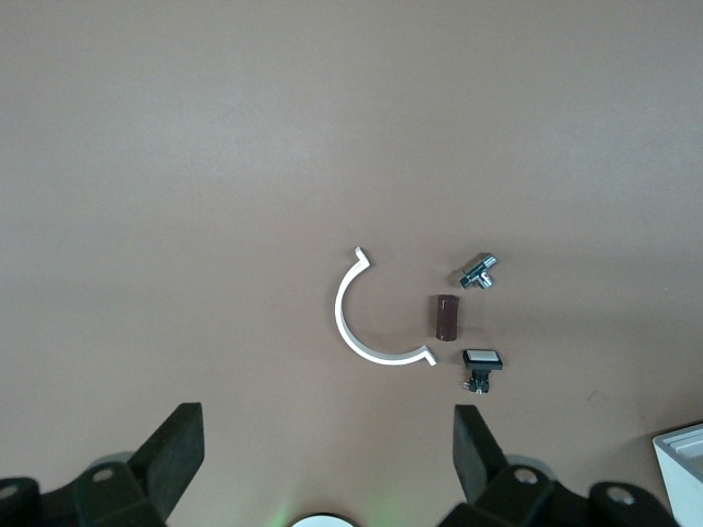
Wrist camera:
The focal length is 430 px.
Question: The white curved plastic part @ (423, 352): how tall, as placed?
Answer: 22 millimeters

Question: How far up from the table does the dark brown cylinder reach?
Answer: 25 millimeters

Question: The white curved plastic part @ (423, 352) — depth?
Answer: 610 millimeters

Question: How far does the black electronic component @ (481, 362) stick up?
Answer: 32 millimeters

